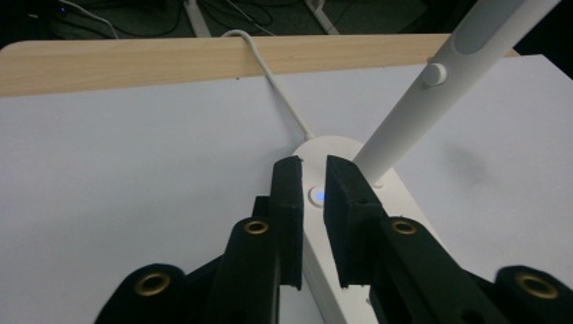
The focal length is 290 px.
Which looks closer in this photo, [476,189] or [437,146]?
[476,189]

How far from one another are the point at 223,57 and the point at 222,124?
0.409ft

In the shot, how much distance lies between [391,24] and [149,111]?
212.8 centimetres

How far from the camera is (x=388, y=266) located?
64 millimetres

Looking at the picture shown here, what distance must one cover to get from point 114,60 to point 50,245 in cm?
20.2

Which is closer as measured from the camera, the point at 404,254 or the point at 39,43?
the point at 404,254

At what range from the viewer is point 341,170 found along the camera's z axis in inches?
3.82

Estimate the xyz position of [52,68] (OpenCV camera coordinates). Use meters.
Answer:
(-0.221, -0.089, 0.274)

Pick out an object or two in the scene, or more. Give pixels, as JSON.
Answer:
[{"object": "small round button", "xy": [318, 196]}]

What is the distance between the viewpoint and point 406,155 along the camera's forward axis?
30.2 cm

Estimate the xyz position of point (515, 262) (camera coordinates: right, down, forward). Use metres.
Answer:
(0.206, 0.091, 0.262)

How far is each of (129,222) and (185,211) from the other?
0.04 metres

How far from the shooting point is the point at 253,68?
0.35 m

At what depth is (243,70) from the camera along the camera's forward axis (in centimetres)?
34.1

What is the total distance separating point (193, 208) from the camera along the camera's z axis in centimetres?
21.4

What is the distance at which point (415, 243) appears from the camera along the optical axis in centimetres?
6.5

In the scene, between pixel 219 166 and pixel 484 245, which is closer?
pixel 219 166

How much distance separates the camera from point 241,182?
23.4 cm
